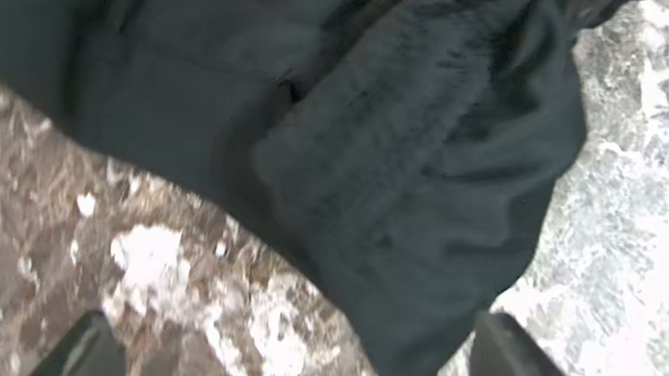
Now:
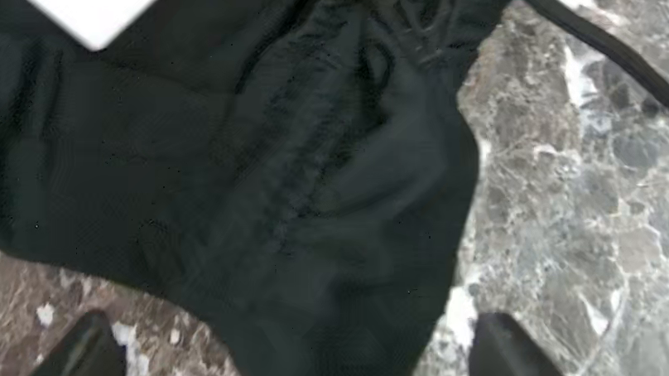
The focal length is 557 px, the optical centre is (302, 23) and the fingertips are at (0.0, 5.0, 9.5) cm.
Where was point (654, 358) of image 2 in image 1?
out of view
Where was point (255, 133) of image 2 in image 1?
[381, 76]
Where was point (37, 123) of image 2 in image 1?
[119, 17]
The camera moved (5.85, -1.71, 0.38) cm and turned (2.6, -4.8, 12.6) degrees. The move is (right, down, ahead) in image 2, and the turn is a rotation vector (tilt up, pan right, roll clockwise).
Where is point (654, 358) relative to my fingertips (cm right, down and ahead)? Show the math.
Same point in image 1: out of view, so can't triangulate
Depth by eye ~ 17.7 cm
Right of the camera ~ 11.2 cm
Down from the camera ~ 10.0 cm
Offset = (right, down, depth) - fingertips = (11.2, 10.0, 17.7) - (0.0, 5.0, 9.5) = (11.2, 5.0, 8.2) cm
Between the fingers? no
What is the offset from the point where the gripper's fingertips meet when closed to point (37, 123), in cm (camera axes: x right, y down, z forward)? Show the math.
Same point in image 1: (119, 17)
Lens distortion: small
Corrected for the turn = (119, 17) rotated by (-2.6, 4.8, -12.6) degrees = (174, 76)
Parallax in x = 174 - 37 = 137 px
Pixels from centre = 174 - 302 = -128 px
Depth = (focal length * move right - pixels from centre * move ahead) / parallax = (557 * 5.85 - (-128) * 0.38) / 137 = (3258.45 - (-48.64)) / 137 = 3307.09 / 137 = 24.1 cm
Right of the camera ~ -11.5 cm
Down from the camera ~ 4.1 cm
Offset = (right, down, depth) - fingertips = (-11.5, 4.1, 24.1) - (0.0, 5.0, 9.5) = (-11.5, -0.9, 14.6) cm
Between the fingers? no
